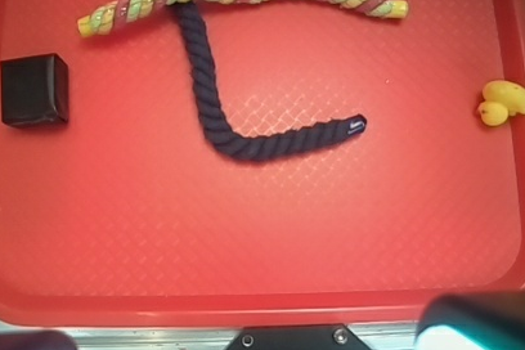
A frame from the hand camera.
Which is bigger in real life, the red tray at (x=255, y=230) or the black box at (x=34, y=89)? Answer: The red tray
right or left: where does the black box at (x=34, y=89) have to go to get to the red tray at (x=255, y=230)? Answer: Right
With the black box at (x=34, y=89) as reference, answer right or left: where is the small yellow duck in the image? Answer: Right
